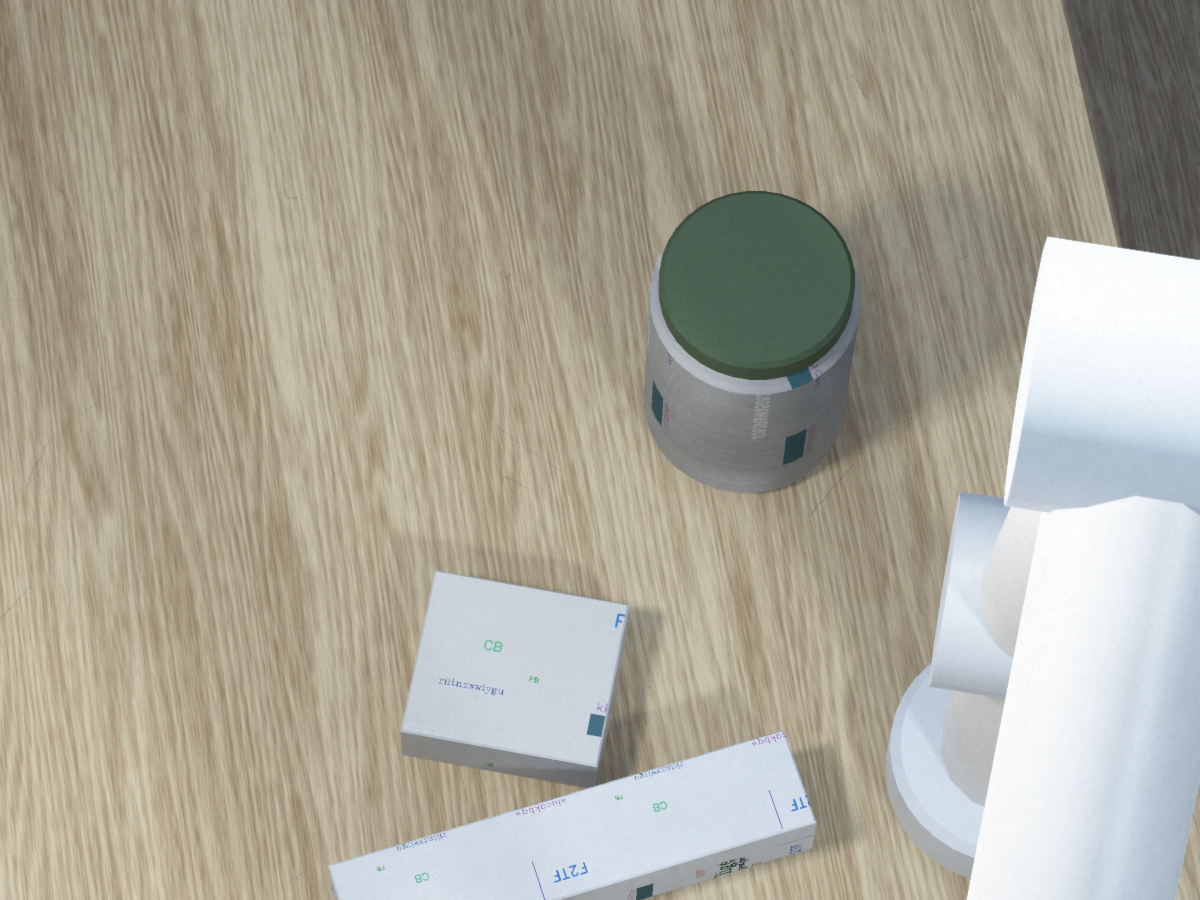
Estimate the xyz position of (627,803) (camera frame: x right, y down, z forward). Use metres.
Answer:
(0.011, 0.142, 1.888)

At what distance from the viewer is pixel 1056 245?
49.85 inches

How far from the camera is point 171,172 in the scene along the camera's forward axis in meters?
2.034

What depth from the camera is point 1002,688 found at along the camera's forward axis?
173.7 centimetres

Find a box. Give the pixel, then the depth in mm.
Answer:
[514,679], 1913 mm

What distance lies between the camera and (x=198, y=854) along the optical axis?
1.914 meters

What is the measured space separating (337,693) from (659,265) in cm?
22.4

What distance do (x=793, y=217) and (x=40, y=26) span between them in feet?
1.244

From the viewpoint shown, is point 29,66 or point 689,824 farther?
point 29,66

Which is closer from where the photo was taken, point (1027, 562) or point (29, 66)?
point (1027, 562)

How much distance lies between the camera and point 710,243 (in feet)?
6.171

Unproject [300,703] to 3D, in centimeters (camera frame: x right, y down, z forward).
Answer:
(-12.4, 10.5, 194.0)

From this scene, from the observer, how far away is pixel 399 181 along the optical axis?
203.4cm

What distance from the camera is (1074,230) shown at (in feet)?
6.657

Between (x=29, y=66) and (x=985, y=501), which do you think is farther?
(x=29, y=66)

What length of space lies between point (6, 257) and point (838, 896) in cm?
45.3

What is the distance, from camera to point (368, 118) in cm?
204.5

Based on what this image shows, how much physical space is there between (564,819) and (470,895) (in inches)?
1.94
